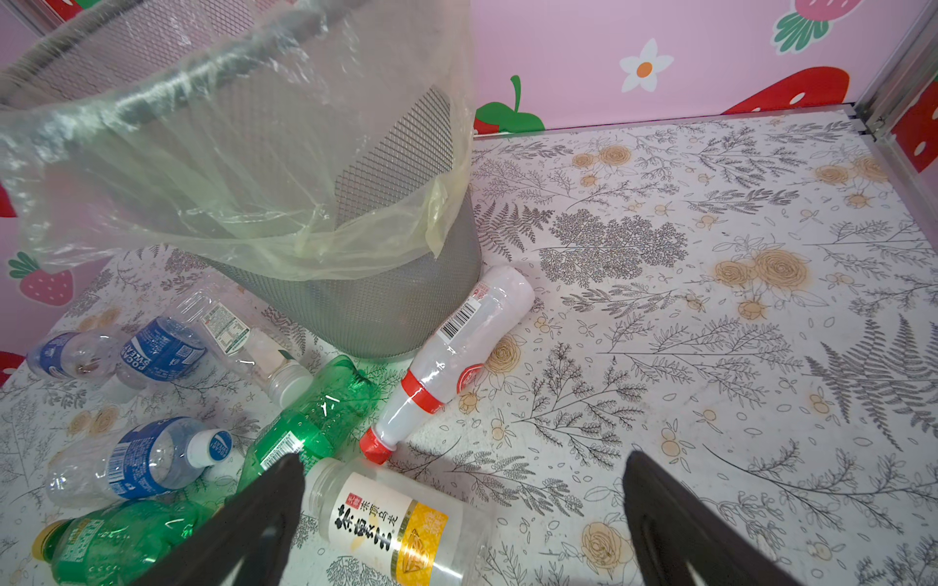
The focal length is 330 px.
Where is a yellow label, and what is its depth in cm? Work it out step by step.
Pixel: (421, 532)
Edge pixels: (398, 540), (437, 552)
Apparent size = √((437 − 398)² + (552 − 540)²) = 41 px
Real size ≈ 2.8 cm
Depth = focal length × real size ÷ apparent size = 330 × 2.8 ÷ 41 = 22.5 cm
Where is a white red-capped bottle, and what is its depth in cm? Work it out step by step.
Pixel: (454, 352)
Edge pixels: (422, 347), (467, 385)
Apparent size = √((467 − 422)² + (385 − 347)²) = 59 px
Real size ≈ 5.2 cm
Depth = focal length × real size ÷ apparent size = 330 × 5.2 ÷ 59 = 29.1 cm
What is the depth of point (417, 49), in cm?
14.9
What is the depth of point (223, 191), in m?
0.141
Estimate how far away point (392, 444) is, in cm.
29.4
